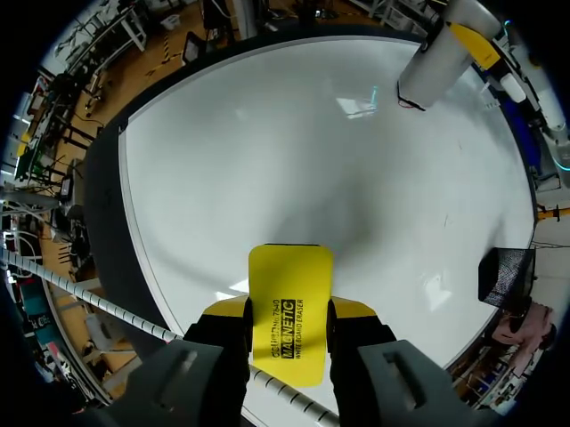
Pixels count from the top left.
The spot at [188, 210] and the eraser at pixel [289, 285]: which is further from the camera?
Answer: That's the spot at [188, 210].
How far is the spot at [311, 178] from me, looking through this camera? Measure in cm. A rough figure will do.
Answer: Approximately 17 centimetres.
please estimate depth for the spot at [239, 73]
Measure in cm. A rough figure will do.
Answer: It's about 18 centimetres away.
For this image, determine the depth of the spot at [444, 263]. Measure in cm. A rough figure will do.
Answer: Its depth is about 16 centimetres.
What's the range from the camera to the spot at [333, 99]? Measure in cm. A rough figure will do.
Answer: Approximately 18 centimetres.
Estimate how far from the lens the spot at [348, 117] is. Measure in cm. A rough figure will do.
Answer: It's roughly 17 centimetres from the lens.
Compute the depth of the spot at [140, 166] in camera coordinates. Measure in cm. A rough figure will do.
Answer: Maybe 17 centimetres.
